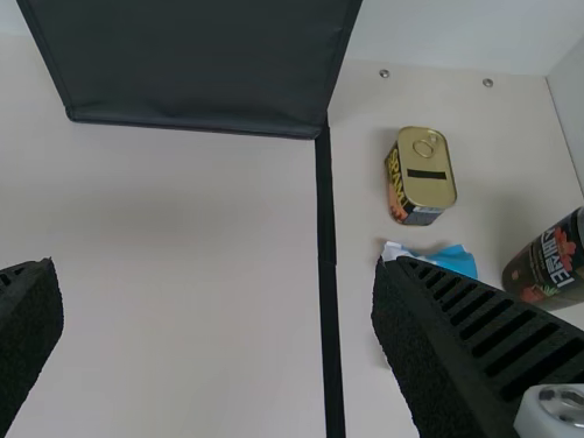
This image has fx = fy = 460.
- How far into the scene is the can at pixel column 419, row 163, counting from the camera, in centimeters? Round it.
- 48 cm
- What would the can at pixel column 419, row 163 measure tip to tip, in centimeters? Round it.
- 11 cm
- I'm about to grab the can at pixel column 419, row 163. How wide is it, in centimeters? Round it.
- 6 cm
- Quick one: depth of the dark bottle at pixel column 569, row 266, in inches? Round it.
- 15 in
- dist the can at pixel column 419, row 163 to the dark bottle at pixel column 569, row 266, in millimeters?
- 168 mm
